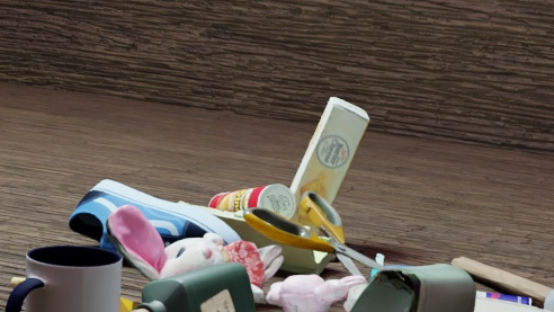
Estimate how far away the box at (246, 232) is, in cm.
131.8
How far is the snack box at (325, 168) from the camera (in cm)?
143.1
